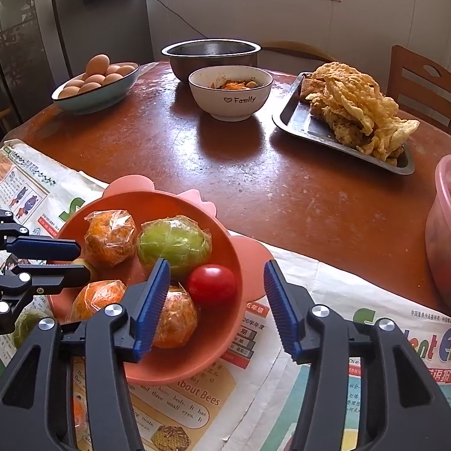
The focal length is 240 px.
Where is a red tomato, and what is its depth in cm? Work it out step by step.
Pixel: (212, 285)
Opposite edges: (191, 297), (233, 272)
Size in the image = sqrt((233 - 191)^2 + (297 - 272)^2) = 49 px
Real size ≈ 2.9 cm
Distance = focal length * real size / size in the image = 240 * 2.9 / 49 = 14.2 cm
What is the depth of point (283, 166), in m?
0.25
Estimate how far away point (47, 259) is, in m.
0.14
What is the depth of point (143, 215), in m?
0.19
